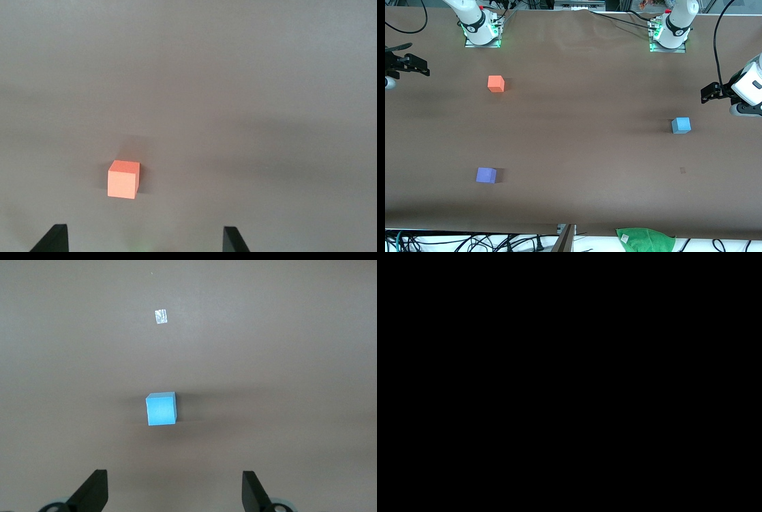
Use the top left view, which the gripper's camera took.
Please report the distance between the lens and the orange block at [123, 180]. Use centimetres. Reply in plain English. The estimated depth of the orange block at [123, 180] from the camera is 56.8 centimetres.
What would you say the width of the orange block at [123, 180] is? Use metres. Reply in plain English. To fit around the orange block at [123, 180], the fingers should spread 0.070 metres.
